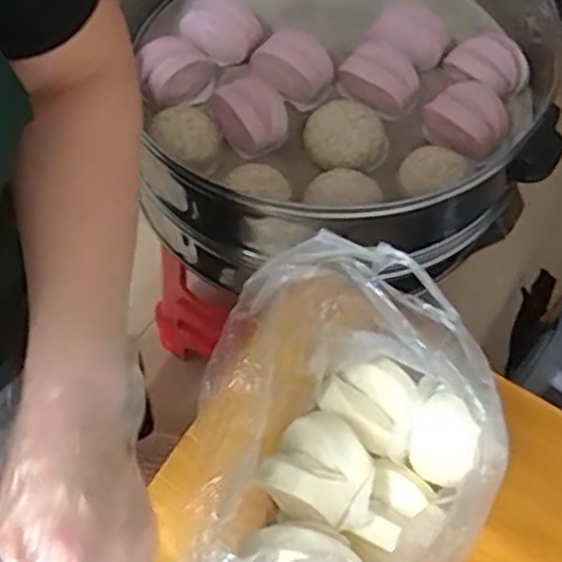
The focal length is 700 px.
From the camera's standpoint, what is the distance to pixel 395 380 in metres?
0.556

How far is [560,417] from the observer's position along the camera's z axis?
60.6 centimetres

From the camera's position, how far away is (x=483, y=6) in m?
0.930

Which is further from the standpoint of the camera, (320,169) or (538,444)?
(320,169)

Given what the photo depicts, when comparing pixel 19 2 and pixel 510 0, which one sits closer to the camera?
pixel 19 2

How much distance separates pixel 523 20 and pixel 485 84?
5.11 inches

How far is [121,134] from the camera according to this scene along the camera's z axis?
15.67 inches

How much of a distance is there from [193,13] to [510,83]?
399 mm

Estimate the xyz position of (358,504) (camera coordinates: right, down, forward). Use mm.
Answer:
(55, 159, 508)

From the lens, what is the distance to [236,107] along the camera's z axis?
0.784 m

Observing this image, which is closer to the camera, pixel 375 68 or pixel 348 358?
pixel 348 358

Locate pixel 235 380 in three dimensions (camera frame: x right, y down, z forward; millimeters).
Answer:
(-28, 61, 433)

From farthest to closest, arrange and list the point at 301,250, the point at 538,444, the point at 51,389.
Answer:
the point at 538,444 > the point at 301,250 > the point at 51,389

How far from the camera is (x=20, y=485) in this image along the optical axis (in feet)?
1.136

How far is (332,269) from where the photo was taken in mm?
478

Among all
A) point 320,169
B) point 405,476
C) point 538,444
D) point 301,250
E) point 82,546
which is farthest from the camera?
point 320,169

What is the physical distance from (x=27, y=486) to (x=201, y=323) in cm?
87.4

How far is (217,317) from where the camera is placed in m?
1.218

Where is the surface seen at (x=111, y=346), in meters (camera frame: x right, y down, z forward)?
(-0.095, 0.036, 0.393)

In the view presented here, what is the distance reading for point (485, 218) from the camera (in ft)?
2.811

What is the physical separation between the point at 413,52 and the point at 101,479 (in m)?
0.681

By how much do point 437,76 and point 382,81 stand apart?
0.301 feet

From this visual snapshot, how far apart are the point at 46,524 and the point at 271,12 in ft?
2.504
